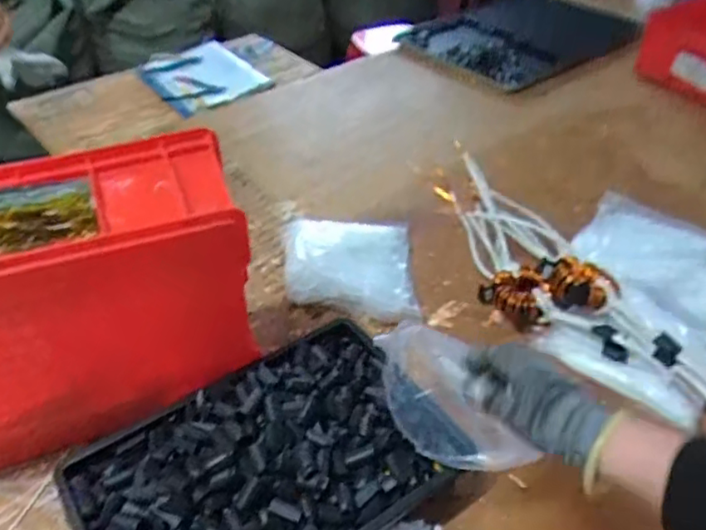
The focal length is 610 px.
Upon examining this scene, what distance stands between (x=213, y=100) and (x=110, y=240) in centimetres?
81.9

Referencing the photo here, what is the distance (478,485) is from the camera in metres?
0.679

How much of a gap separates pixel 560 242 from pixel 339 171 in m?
0.416

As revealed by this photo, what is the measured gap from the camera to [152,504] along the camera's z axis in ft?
1.847

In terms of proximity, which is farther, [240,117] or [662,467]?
[240,117]

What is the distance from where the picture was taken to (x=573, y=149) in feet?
4.020

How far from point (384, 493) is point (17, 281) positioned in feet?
1.266

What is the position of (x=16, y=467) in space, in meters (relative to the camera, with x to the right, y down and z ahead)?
(-0.369, 0.222, 0.672)

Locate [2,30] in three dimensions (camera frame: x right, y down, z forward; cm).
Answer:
(-67.1, -45.0, 117.3)

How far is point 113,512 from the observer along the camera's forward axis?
578 mm

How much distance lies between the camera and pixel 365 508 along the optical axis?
1.912 ft

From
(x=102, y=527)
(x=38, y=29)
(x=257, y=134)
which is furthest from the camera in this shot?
(x=38, y=29)

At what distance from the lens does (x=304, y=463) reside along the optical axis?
58.1 centimetres

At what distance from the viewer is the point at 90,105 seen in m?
1.336

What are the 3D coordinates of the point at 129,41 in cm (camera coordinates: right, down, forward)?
(-81.5, -81.8, 223.7)

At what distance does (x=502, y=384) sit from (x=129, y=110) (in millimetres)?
1116

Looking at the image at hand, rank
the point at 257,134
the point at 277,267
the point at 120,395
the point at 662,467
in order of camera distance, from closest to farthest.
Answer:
the point at 662,467, the point at 120,395, the point at 277,267, the point at 257,134

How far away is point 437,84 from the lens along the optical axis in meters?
1.408

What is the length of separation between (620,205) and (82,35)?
2.005 metres

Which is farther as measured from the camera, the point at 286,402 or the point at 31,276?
the point at 286,402

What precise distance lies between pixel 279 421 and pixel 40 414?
0.246 meters

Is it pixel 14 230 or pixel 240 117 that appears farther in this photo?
pixel 240 117

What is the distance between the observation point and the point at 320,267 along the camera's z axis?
827 mm
